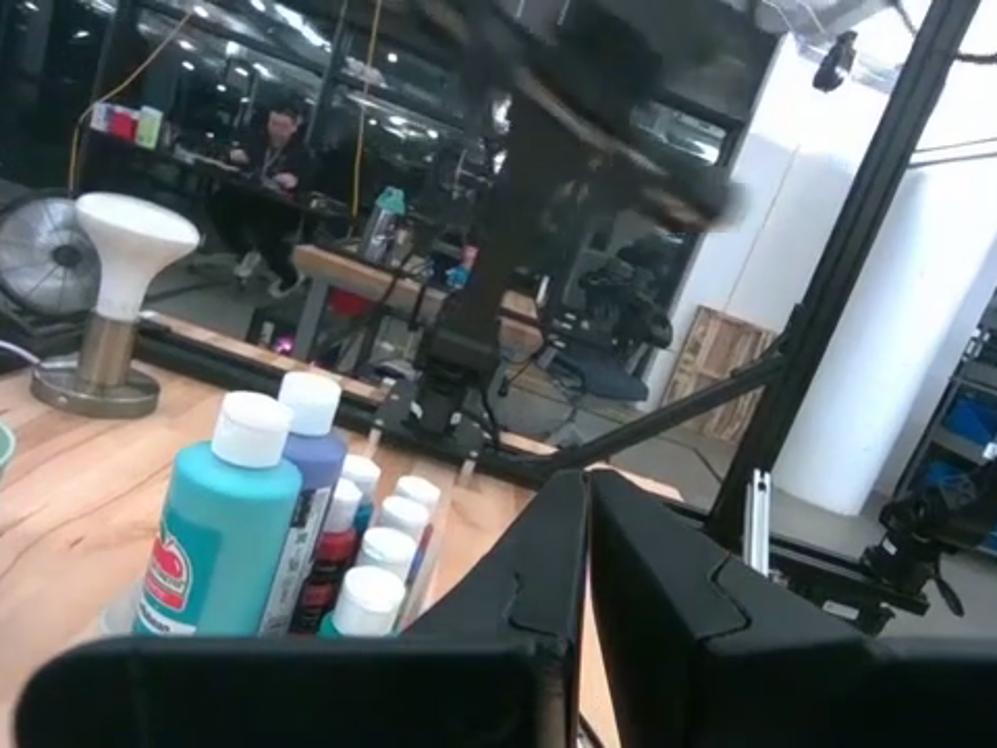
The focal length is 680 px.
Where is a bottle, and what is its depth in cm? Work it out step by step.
Pixel: (231, 497)
Edges: (167, 505), (284, 536)
Apparent size = sqrt((284 - 167)^2 + (536 - 505)^2) = 121 px
Real size: about 4.7 cm
Depth = focal length * real size / apparent size = 680 * 4.7 / 121 = 26.4 cm
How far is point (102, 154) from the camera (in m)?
3.515
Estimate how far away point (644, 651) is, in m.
0.074
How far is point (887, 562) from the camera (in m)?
0.815
